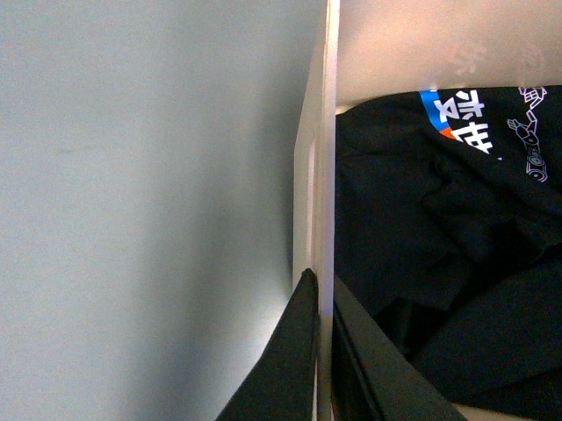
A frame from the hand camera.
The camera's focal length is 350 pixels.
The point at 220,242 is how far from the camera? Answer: Approximately 345 mm.
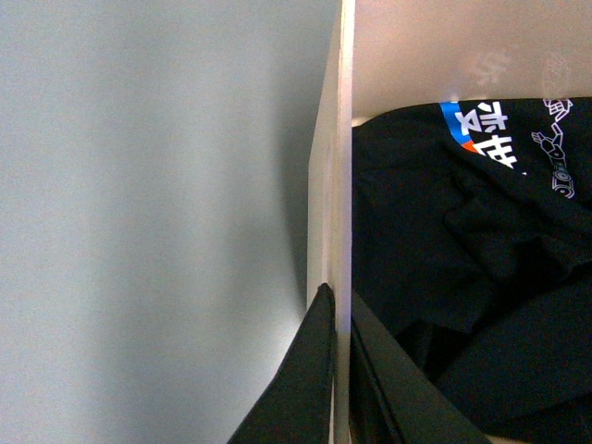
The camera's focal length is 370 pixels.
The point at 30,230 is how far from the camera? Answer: Approximately 345 mm.
